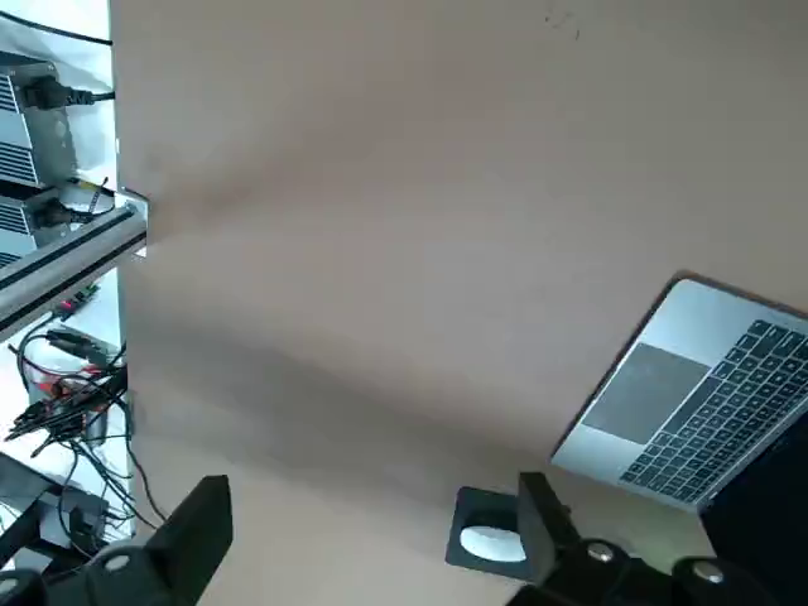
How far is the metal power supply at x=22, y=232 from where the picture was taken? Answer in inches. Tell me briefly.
Estimated at 21.9 inches.
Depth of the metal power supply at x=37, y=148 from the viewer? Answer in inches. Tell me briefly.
About 19.7 inches.
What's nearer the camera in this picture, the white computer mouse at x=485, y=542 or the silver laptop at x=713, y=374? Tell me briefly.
Pretty sure it's the silver laptop.
